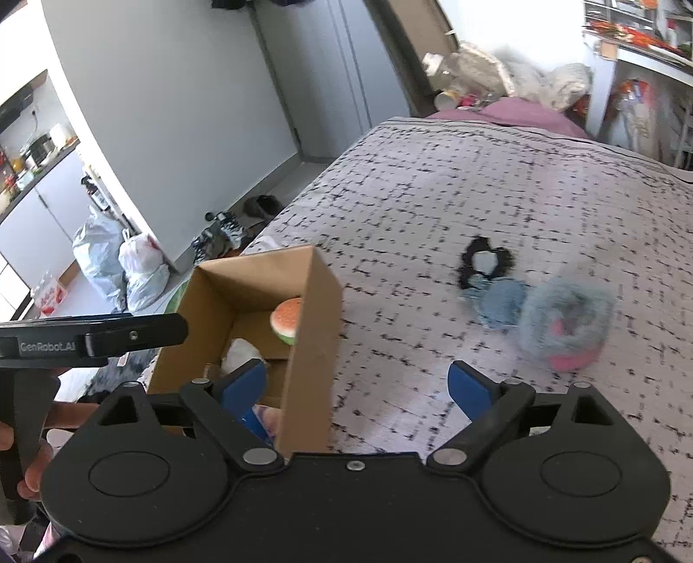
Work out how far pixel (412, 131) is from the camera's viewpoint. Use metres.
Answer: The depth is 0.627 m.
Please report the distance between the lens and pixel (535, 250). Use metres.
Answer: 0.349 m, roughly.
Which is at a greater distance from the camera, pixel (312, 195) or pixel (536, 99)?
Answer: Pixel (536, 99), I'd say.
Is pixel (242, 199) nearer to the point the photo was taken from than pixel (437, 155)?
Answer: no
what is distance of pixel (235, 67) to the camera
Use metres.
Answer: The depth is 1.195 m.
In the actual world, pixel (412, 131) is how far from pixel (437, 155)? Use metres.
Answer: Around 0.127 m, point to point.
